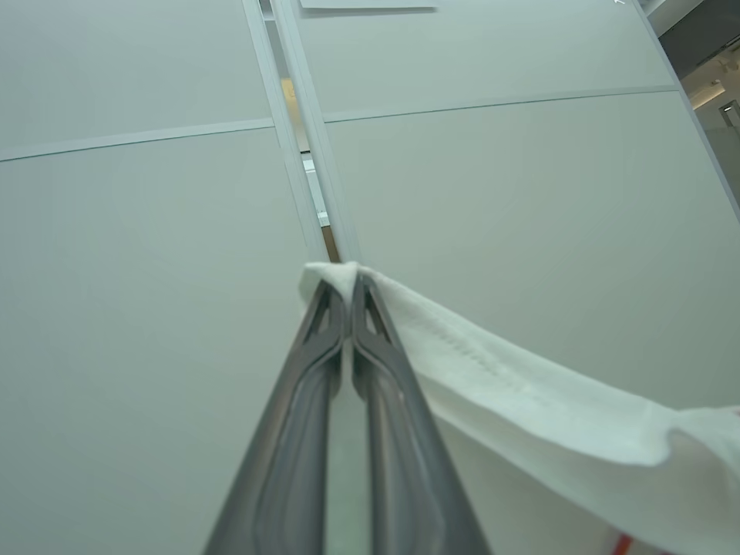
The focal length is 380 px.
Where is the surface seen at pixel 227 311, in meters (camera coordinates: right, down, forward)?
(-0.207, 0.050, 0.532)

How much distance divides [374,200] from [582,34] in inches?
27.34

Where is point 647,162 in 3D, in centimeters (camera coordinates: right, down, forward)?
(61.4, -25.6, 86.7)

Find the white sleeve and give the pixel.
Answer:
(534,401)

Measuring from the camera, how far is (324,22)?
68.3 centimetres

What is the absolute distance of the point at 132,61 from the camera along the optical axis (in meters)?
0.555

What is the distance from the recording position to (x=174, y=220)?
53.4cm

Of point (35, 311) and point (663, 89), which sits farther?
point (663, 89)

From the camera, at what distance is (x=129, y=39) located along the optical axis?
0.560 meters

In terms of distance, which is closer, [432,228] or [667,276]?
[432,228]

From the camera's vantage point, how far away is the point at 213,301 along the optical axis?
52.9 centimetres

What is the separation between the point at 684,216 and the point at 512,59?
0.512 m

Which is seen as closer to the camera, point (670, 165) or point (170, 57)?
point (170, 57)

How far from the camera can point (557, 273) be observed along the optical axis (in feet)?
2.395

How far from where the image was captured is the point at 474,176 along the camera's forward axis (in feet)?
2.358

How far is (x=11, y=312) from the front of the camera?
444mm

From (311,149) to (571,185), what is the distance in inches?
20.83

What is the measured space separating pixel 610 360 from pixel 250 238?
0.672 metres
